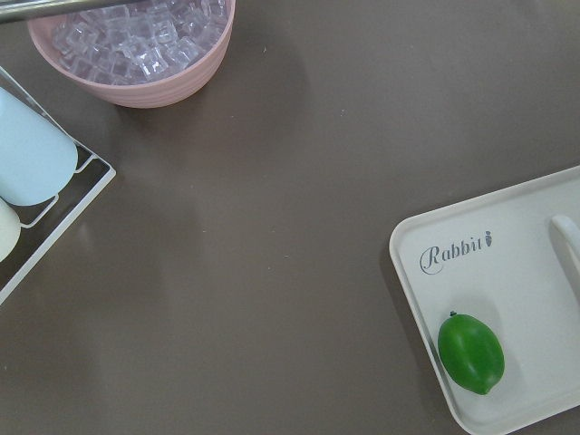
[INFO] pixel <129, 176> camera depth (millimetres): 457
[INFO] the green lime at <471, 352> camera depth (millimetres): 378
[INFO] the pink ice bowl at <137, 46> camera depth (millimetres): 436
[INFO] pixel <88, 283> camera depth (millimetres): 423
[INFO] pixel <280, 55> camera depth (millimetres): 507
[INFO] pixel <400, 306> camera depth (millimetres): 429
